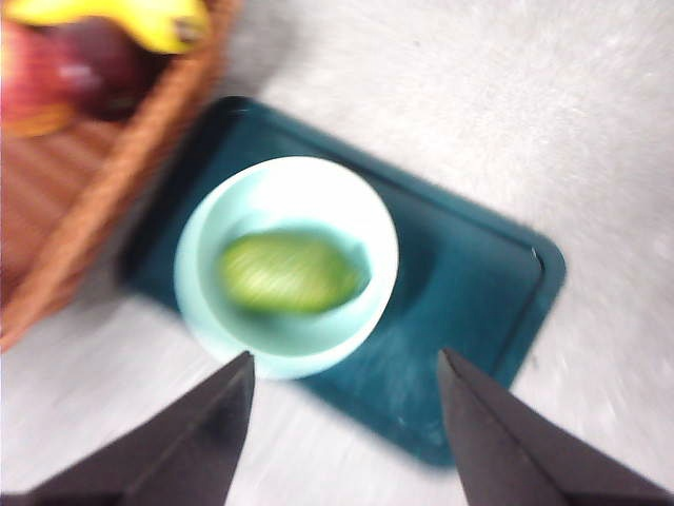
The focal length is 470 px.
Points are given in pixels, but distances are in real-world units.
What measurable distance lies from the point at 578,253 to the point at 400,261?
11.0 cm

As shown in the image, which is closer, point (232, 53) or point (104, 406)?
point (104, 406)

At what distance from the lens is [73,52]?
292 millimetres

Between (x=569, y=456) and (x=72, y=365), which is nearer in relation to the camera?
(x=569, y=456)

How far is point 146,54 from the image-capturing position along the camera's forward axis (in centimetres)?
30.8

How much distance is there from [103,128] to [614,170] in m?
0.353

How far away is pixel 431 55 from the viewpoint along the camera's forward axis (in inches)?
13.14

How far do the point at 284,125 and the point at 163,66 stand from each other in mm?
88

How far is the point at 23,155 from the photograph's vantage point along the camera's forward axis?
1.160 ft

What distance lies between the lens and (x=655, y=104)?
30.8cm

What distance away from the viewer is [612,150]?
0.306 metres

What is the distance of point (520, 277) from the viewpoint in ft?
0.970

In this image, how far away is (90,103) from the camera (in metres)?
0.310

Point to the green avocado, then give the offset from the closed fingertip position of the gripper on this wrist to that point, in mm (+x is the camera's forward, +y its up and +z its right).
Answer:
(293, 273), offset (139, 17, -30)

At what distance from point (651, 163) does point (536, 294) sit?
0.112m

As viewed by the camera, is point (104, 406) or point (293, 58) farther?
point (293, 58)

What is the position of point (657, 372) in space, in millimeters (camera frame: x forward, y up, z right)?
(280, -71, 184)

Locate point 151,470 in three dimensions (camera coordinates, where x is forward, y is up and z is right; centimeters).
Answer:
(7.2, -3.3, -2.9)
